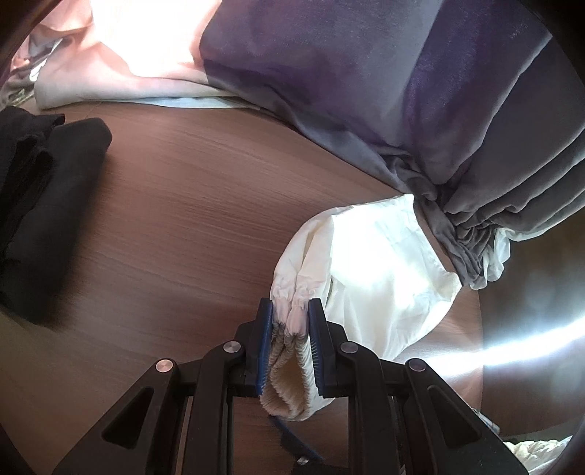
**Question:** Q: distance between the surface at (187, 68) and the surface at (187, 373)? A rough figure will do. Don't use digits.
**Answer:** thirty-seven centimetres

**Question:** Check whether the distance from the camera to the surface at (187, 68) exceeds 10 centimetres.
**Answer:** yes

**Question:** Could you estimate how far the surface at (125, 144) is from the camera? A rough figure will do. Don't use digits.
**Answer:** twenty centimetres

**Question:** If you stretched a string from the surface at (316, 165) straight to the surface at (178, 301), how long would it be? A rough figure will do. Don't use digits.
**Answer:** twenty-seven centimetres

**Question:** How far would I have to move to get from the surface at (125, 144) to the surface at (415, 270) in a straight line? A rough figure will do. Don't use digits.
**Answer:** forty-six centimetres

**Question:** By what amount is the surface at (178, 301) deeper than the surface at (187, 373)? A rough figure will do. Don't use digits.
**Answer:** eleven centimetres

**Question:** depth from camera for the surface at (431, 155)
A rough figure will do. Don't use digits.
**Answer:** thirty-four centimetres

**Question:** Tell me how far into the scene the surface at (415, 270) sits, measured from the camera. A rough figure will do. Don't use digits.
**Answer:** thirty-four centimetres

